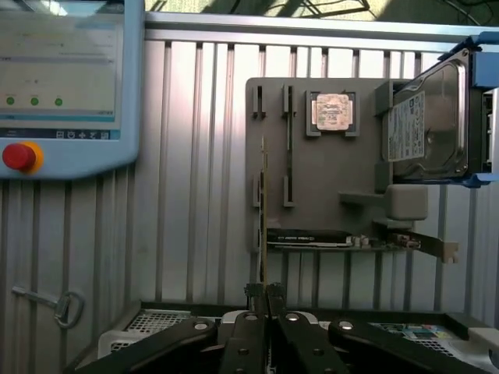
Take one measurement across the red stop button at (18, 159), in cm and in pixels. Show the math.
Actual size: about 2.8 cm
Edge pixels: (16, 169), (22, 144)
Size in the image = sqrt((22 - 16)^2 + (169 - 144)^2) = 26 px
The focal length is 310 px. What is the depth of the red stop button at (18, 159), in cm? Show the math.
Depth = focal length * actual size / size in the image = 310 * 2.8 / 26 = 33.4 cm
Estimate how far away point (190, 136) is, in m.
0.384
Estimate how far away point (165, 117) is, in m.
0.384
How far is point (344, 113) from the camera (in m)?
0.365
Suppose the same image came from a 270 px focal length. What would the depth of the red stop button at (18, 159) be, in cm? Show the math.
Depth = focal length * actual size / size in the image = 270 * 2.8 / 26 = 29.1 cm
